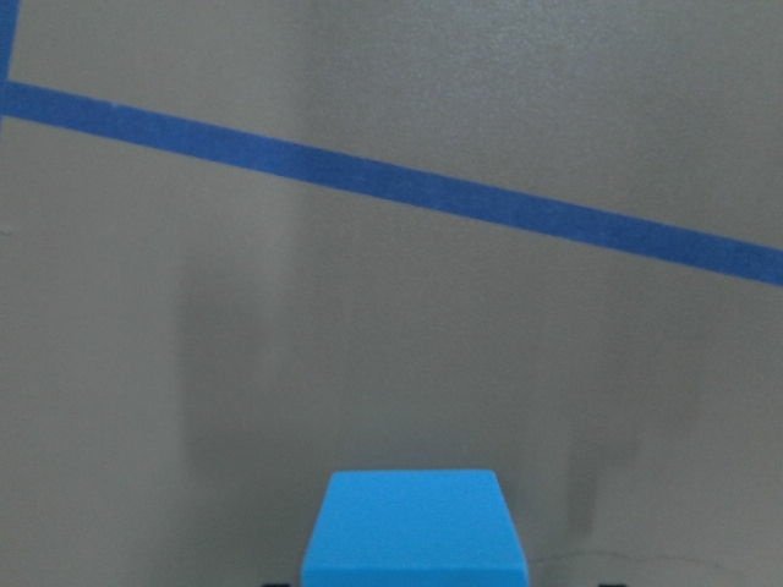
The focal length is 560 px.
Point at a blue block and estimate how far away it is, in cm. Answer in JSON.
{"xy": [393, 528], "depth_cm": 13.3}
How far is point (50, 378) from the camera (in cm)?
16.9
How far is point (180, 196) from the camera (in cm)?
16.4
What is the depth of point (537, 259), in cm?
16.2
